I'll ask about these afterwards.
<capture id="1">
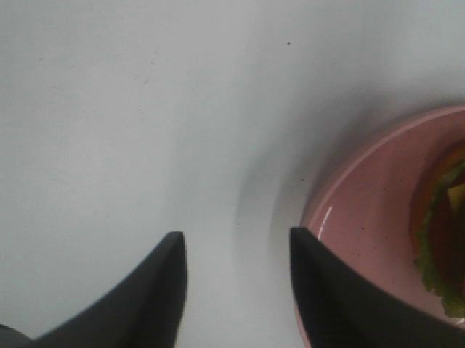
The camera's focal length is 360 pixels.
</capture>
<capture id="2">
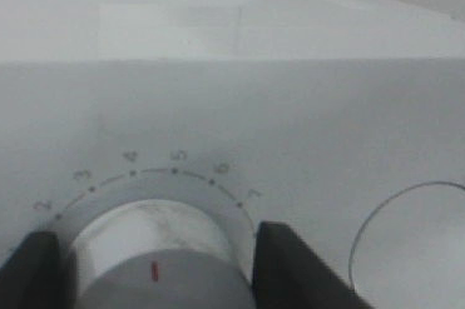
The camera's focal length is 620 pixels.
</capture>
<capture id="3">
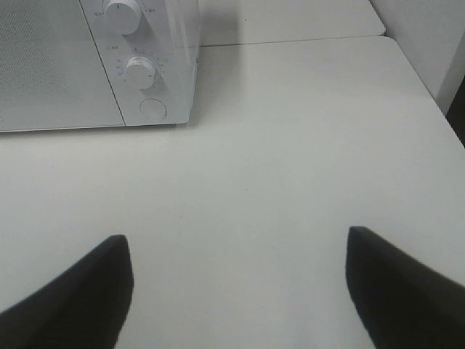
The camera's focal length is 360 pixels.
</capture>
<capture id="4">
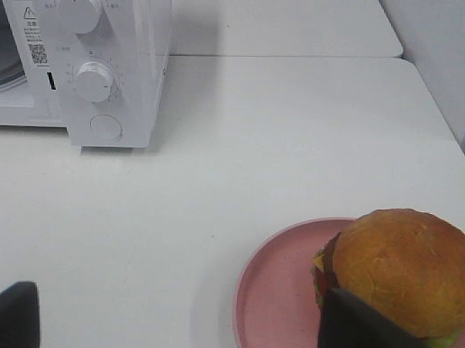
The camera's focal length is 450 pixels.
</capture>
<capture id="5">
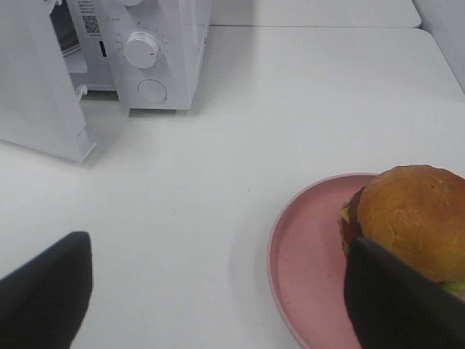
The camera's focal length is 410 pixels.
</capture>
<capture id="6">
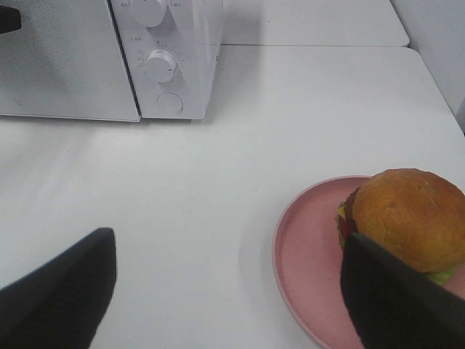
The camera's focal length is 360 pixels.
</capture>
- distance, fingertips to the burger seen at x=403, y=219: 8.9 in.
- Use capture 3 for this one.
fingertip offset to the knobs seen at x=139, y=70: Left: 4.1 in, up: 0.7 in and forward: 13.8 in.
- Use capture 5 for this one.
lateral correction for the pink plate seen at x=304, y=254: Right.
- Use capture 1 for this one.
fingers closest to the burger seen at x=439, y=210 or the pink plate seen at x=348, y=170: The pink plate.
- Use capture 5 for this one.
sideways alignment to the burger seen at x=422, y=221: Right: 5.8 in.
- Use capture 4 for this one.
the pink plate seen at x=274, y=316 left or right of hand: Right.
